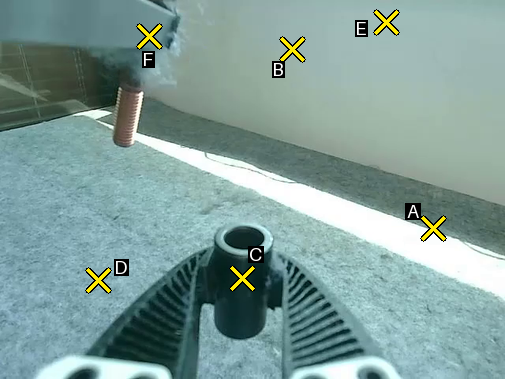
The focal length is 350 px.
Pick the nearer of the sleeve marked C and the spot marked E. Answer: the sleeve marked C
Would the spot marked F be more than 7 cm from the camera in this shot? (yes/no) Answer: yes
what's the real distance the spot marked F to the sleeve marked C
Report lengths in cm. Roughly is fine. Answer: 9 cm
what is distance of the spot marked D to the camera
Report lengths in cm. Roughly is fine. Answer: 30 cm
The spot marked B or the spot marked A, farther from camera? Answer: the spot marked B
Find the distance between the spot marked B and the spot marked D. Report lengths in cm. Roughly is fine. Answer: 39 cm
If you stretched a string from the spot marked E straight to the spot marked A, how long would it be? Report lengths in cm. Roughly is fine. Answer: 24 cm
